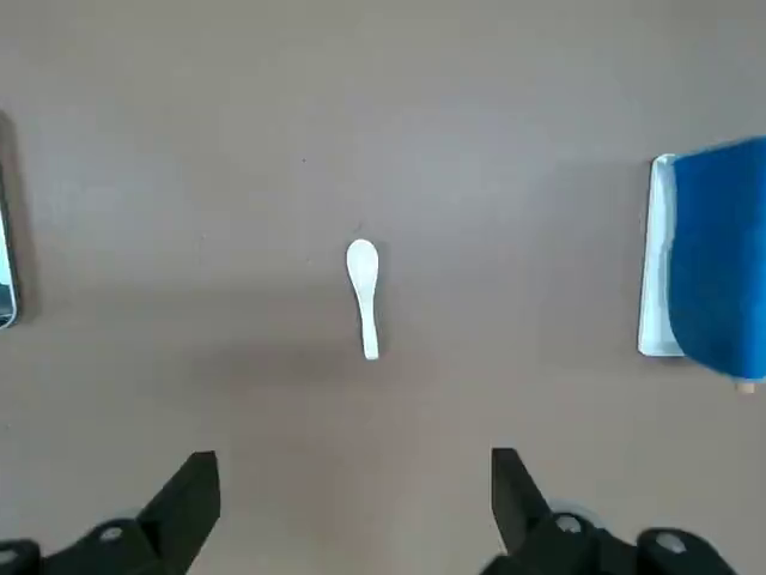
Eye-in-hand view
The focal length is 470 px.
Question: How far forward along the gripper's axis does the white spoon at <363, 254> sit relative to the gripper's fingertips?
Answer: 390 millimeters

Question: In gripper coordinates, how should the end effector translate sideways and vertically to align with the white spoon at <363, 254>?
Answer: 18 millimeters to the left, then 50 millimeters up

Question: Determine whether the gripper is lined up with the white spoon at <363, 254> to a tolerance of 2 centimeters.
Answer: no

